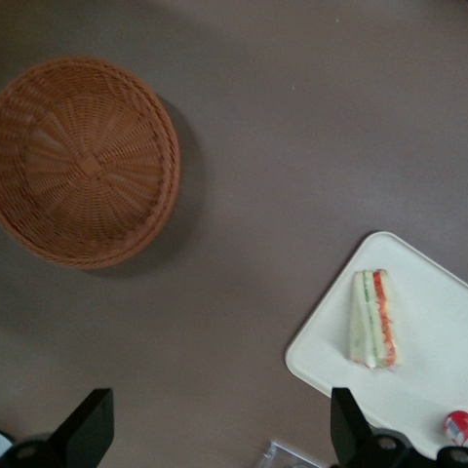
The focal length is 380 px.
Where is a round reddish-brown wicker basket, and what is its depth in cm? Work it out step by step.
Location: (78, 161)
Endpoints: (5, 87), (155, 236)
Apparent size = sqrt((155 - 5)^2 + (236 - 87)^2) = 211 px
Real size: about 29.1 cm
Depth = focal length * real size / apparent size = 380 * 29.1 / 211 = 52.4 cm
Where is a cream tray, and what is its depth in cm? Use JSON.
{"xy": [467, 362], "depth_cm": 57.4}
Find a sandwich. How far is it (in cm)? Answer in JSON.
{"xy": [374, 320], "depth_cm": 56.8}
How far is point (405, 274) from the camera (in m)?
0.57
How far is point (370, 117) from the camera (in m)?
0.55
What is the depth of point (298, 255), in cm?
57.4
